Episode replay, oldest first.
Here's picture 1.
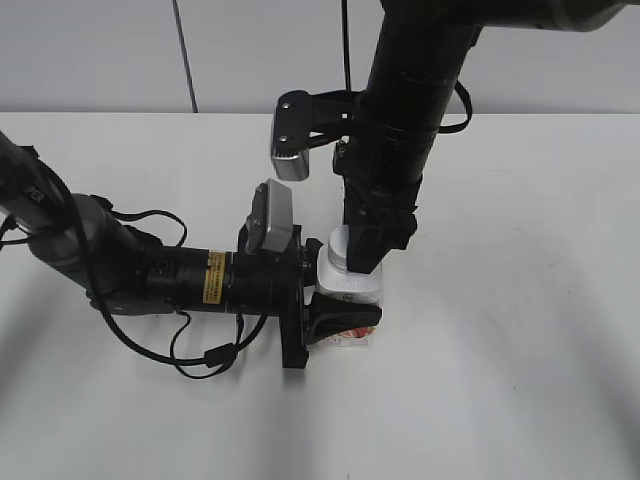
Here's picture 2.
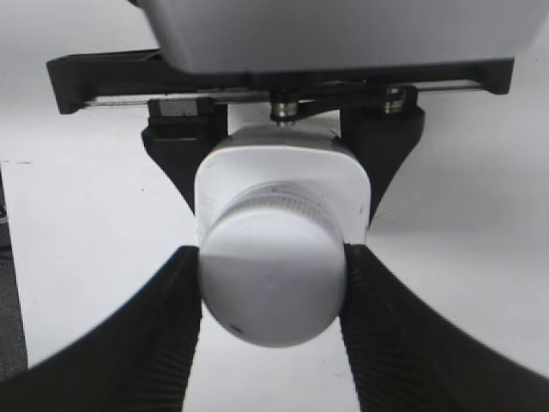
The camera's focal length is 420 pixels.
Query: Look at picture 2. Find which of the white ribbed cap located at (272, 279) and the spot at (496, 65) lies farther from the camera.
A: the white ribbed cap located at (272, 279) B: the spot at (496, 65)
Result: B
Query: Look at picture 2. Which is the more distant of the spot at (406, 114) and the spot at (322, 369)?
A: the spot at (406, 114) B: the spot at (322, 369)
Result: B
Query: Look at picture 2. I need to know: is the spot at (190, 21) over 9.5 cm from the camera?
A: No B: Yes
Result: A
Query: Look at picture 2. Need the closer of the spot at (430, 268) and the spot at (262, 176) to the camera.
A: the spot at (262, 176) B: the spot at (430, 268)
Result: A
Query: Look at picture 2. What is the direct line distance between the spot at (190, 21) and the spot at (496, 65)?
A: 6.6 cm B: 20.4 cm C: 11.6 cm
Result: C
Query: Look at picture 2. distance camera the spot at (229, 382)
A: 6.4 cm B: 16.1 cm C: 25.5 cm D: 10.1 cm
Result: C
